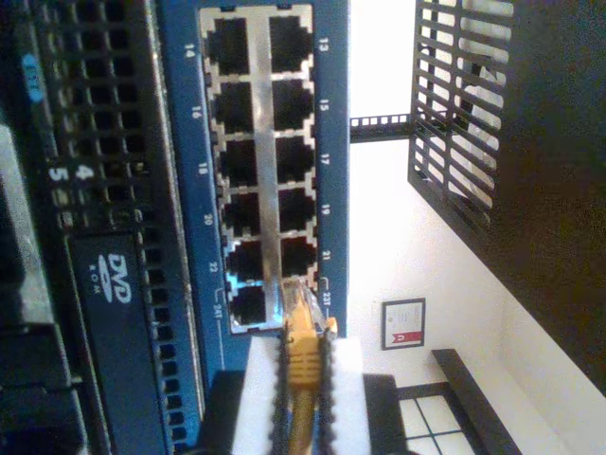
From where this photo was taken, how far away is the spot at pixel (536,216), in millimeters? roughly 364 mm
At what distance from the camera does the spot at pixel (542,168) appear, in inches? roughly 13.8 in
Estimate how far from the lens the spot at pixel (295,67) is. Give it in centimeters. roughly 14.1 cm
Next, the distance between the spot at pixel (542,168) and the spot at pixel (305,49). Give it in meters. roughly 0.256 m
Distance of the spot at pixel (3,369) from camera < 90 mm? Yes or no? no
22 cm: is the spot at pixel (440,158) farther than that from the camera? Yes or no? yes
